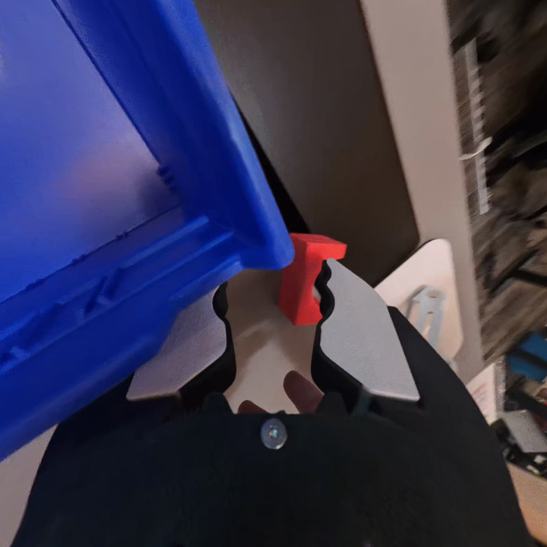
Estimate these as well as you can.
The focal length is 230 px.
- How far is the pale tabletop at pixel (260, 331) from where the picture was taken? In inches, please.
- 7.5 inches, roughly.
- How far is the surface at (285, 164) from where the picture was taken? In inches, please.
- 5.9 inches, roughly.
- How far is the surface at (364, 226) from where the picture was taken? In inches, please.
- 7.6 inches, roughly.
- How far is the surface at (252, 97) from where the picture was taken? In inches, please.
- 5.1 inches, roughly.
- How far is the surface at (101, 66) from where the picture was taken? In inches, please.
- 3.9 inches, roughly.
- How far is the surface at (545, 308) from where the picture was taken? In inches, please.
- 98.9 inches, roughly.
